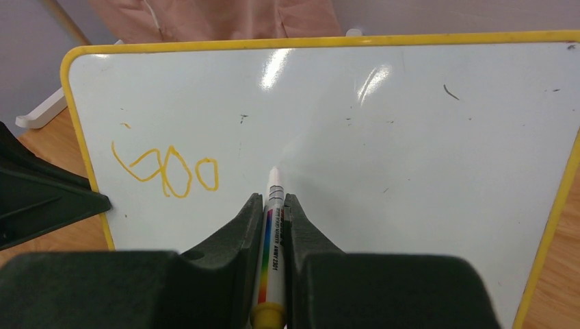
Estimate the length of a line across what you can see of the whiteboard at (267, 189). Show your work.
Actual size: about 33.0 cm
Opposite edges: (100, 192), (558, 184)
Apparent size = sqrt((558 - 100)^2 + (192 - 184)^2) = 458 px
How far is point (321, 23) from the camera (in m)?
0.227
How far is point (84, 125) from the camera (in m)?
0.221
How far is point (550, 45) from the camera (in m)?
0.160
